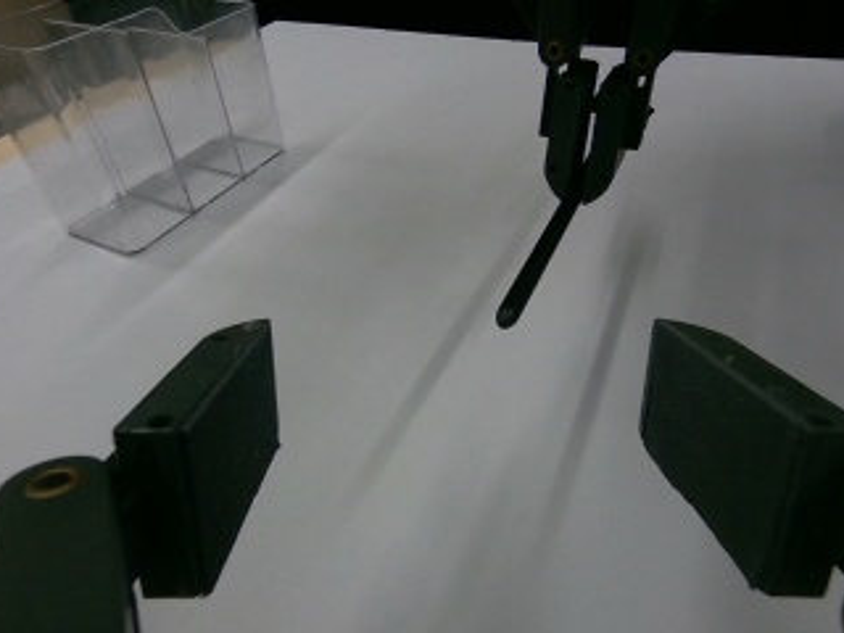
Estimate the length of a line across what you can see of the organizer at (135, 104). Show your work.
Physical span ≈ 13.2 cm
Edges: (19, 149), (267, 76)
Span in the image = √((267 − 19)² + (149 − 76)²) = 259 px
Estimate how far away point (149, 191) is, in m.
0.28
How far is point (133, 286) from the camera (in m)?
0.28
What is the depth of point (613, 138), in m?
0.19
